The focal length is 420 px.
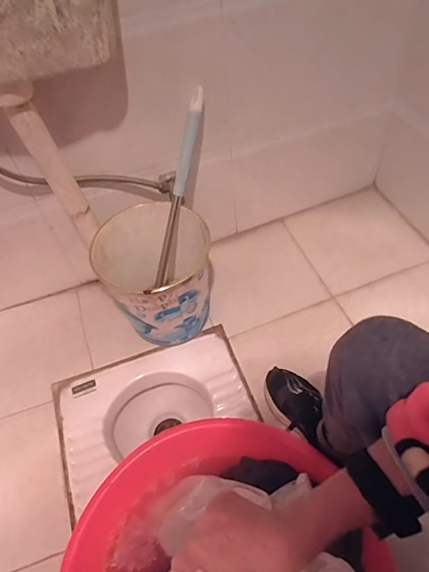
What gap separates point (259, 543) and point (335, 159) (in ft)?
3.37

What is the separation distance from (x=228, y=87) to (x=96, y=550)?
3.010 ft

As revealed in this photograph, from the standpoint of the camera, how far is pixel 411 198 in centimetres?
115.0

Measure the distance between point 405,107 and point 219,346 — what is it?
0.73m

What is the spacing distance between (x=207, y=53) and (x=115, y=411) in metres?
0.79

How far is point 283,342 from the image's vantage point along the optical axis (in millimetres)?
1008

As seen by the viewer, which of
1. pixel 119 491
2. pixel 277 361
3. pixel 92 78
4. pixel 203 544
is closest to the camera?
pixel 203 544

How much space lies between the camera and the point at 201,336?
1053 mm

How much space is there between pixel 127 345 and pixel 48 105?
56.6 cm

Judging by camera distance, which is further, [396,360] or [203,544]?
[396,360]

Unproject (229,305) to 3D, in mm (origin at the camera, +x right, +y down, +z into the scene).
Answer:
(39, 52, 1096)

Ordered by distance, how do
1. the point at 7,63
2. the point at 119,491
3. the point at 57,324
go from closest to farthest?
the point at 7,63 → the point at 119,491 → the point at 57,324

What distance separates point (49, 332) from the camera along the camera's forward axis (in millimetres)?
1082

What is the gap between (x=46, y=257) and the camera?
106.1cm

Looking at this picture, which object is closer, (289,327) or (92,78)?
(92,78)

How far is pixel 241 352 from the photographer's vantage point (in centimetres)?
101.2

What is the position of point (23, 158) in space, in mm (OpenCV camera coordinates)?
(-389, -259, 849)

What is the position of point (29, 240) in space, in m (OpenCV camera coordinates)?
(-0.445, -0.109, 1.004)

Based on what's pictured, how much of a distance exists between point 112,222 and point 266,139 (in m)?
0.45

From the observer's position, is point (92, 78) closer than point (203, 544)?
No

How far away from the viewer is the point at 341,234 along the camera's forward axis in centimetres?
119.5

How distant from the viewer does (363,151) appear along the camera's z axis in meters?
1.14

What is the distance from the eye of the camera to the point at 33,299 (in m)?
1.16
